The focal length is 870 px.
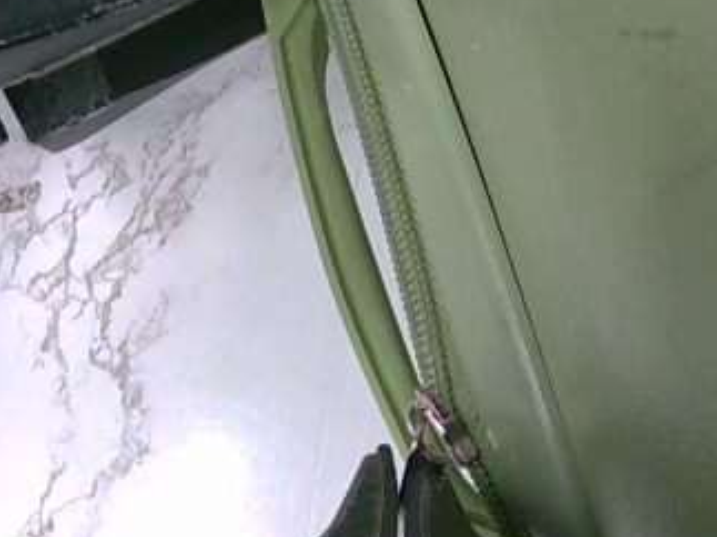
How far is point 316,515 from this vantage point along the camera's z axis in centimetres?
25.5

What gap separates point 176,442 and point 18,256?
3.12 inches

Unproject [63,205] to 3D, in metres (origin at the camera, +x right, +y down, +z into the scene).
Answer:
(-0.093, -0.020, 0.285)

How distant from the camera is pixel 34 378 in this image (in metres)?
0.274

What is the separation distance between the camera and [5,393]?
10.80 inches

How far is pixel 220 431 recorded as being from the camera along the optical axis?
26.4 cm

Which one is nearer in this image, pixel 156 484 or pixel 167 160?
pixel 156 484

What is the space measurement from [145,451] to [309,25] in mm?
138

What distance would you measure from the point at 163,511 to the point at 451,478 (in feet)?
0.504

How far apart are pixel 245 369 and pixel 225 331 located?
13 mm

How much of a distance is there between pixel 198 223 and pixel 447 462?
164mm

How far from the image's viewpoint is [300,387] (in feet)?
0.865

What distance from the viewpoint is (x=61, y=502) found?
265mm

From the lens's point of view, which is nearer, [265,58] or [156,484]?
[156,484]

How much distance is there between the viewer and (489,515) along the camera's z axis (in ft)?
0.430

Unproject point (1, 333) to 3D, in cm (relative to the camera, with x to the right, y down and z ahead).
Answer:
(-11.2, 2.1, 27.9)

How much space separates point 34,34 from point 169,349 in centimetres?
12.1

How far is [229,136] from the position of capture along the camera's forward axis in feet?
0.930

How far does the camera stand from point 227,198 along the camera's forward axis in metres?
0.279

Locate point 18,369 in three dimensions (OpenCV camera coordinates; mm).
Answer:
(-106, 32, 276)
